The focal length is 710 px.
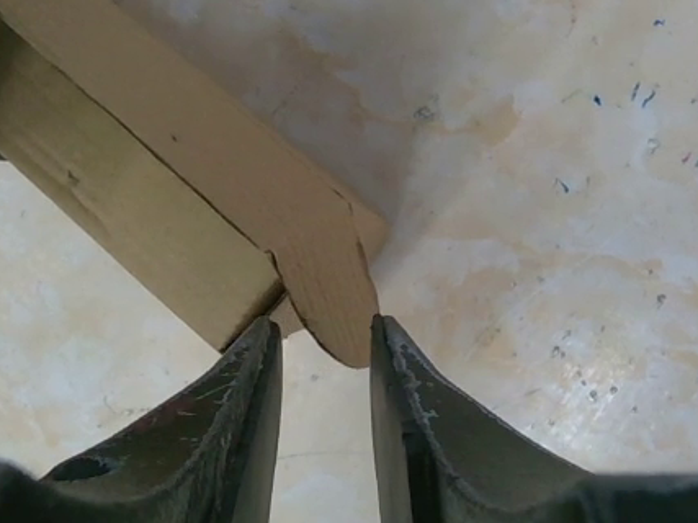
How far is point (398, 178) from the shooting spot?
0.272 m

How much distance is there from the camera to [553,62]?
26.1 cm

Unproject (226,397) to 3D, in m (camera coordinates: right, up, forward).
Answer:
(-0.017, -0.019, 0.099)

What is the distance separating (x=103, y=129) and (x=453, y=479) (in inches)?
6.09

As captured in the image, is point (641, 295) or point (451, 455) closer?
point (451, 455)

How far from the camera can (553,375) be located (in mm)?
265

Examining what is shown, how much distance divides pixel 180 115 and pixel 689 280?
187 mm

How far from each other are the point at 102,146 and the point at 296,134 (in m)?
0.100

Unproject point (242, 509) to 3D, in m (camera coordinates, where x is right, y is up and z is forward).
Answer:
(-0.014, -0.033, 0.096)

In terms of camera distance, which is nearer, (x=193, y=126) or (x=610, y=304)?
(x=193, y=126)

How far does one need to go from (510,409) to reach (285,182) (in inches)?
5.40

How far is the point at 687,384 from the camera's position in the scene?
0.845 feet

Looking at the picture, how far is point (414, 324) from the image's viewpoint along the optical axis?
27.3 cm

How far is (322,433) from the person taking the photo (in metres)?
0.280

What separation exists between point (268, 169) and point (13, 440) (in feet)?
0.647

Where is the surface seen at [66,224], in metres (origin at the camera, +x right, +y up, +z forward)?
(-0.119, 0.016, 0.296)

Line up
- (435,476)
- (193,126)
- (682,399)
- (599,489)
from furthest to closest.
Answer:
(682,399)
(193,126)
(435,476)
(599,489)

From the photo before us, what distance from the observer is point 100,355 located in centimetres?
29.5

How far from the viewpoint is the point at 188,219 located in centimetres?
19.0

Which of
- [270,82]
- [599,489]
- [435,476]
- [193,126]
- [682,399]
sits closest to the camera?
[599,489]

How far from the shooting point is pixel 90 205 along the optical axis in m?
0.194

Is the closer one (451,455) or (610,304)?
(451,455)

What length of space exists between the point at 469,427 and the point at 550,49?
207 mm
